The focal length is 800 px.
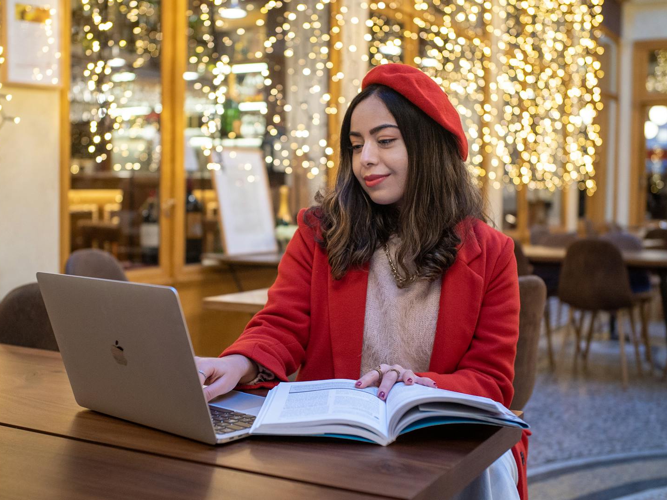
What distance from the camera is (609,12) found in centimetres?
1195

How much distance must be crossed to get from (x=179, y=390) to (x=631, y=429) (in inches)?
139

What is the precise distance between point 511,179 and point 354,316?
7894mm

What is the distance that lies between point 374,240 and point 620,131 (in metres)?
12.2

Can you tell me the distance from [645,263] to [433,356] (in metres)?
3.97

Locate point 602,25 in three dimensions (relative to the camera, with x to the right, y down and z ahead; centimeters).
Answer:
(385, -323, 1156)

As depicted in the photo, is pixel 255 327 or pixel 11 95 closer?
pixel 255 327

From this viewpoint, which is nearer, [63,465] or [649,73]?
[63,465]

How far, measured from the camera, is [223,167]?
190 inches

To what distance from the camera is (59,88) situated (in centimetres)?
371

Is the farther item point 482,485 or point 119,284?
point 482,485

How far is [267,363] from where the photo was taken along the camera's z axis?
1.50 m

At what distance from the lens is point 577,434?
396 centimetres

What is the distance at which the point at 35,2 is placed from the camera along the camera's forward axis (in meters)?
3.52

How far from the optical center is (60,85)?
368 centimetres

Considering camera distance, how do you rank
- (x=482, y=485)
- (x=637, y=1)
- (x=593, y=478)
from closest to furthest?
1. (x=482, y=485)
2. (x=593, y=478)
3. (x=637, y=1)

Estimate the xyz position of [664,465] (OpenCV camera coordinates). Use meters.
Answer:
(1.44, 0.94, 3.51)

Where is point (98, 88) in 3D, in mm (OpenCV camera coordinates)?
(-1211, -832, 4056)

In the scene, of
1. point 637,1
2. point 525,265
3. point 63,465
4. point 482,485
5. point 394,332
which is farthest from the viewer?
point 637,1

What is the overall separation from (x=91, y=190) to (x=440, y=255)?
113 inches

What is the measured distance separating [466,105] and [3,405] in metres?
7.23

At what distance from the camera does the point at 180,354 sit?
1047 mm

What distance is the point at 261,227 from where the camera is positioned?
501cm
